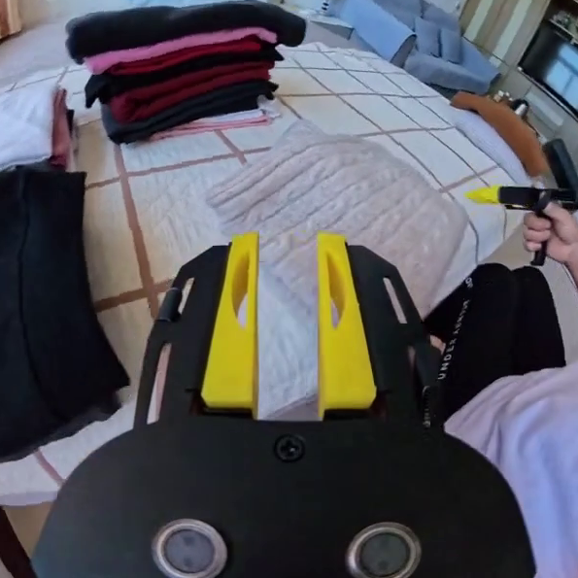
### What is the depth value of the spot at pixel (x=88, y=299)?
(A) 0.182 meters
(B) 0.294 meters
(A)

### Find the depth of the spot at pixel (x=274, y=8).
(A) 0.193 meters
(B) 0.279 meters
(B)

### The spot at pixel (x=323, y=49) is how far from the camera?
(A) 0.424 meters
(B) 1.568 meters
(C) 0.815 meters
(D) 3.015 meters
(C)

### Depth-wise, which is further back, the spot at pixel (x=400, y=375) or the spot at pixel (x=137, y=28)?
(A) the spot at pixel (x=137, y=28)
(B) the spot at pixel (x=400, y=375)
(A)

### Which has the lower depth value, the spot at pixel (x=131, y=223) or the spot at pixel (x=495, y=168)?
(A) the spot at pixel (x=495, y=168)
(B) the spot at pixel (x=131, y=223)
(B)

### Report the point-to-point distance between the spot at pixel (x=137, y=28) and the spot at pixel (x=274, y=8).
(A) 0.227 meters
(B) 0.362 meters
(A)

